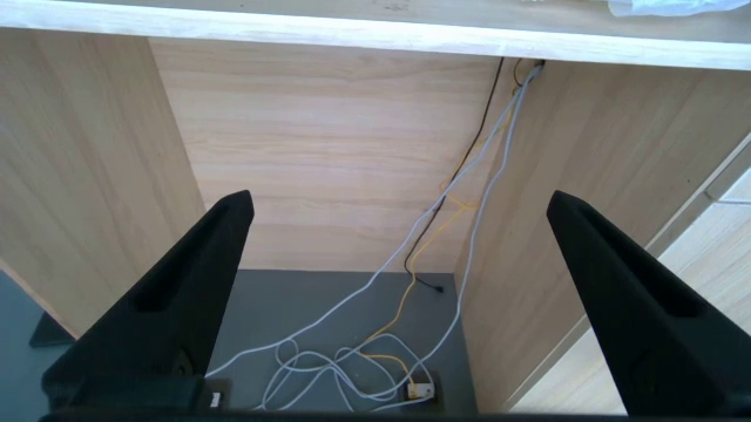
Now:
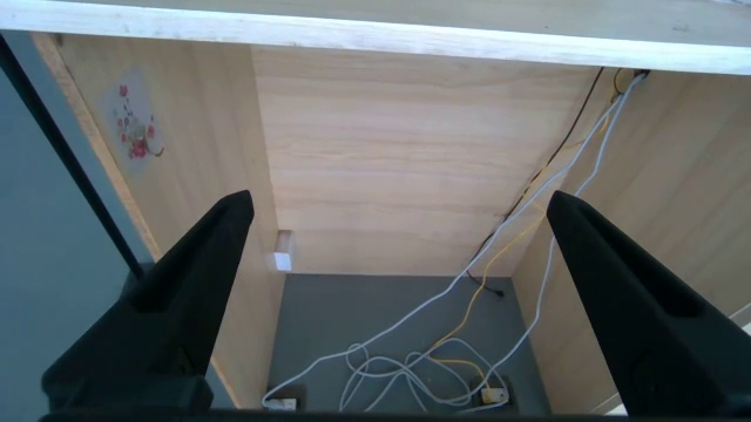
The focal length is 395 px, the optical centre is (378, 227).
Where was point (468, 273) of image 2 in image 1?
[406, 269]
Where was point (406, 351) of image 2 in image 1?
[337, 346]
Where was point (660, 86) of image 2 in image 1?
[553, 77]
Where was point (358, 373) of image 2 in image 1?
[285, 367]
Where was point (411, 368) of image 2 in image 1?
[338, 363]
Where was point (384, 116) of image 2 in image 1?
[293, 110]
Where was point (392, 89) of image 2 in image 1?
[296, 83]
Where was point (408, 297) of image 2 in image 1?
[346, 292]
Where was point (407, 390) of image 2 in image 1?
[333, 385]
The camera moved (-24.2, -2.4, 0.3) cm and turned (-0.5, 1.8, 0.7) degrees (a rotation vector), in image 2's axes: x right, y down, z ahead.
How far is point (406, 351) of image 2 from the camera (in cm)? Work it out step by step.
In image 1: (337, 346)
Lens distortion: small
Corrected for the turn = (337, 346) rotated by (0.5, -1.8, -0.7) degrees = (326, 343)
Parallax in x = 326 - 406 = -80 px
Pixels from centre = 326 - 378 = -52 px
Depth = (focal length · move right - pixels from centre · move ahead) / parallax = (395 · (-24.2) - (-52) · 0.3) / (-80) = (-9559 - (-15.6)) / (-80) = -9543.4 / (-80) = 119.3 cm
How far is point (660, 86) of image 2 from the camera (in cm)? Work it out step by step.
In image 1: (553, 77)
Lens distortion: small
Corrected for the turn = (553, 77) rotated by (0.5, -1.8, -0.7) degrees = (537, 73)
Parallax in x = 537 - 660 = -123 px
Pixels from centre = 537 - 378 = 159 px
Depth = (focal length · move right - pixels from centre · move ahead) / parallax = (395 · (-24.2) - 159 · 0.3) / (-123) = (-9559 - 47.7) / (-123) = -9606.7 / (-123) = 78.1 cm
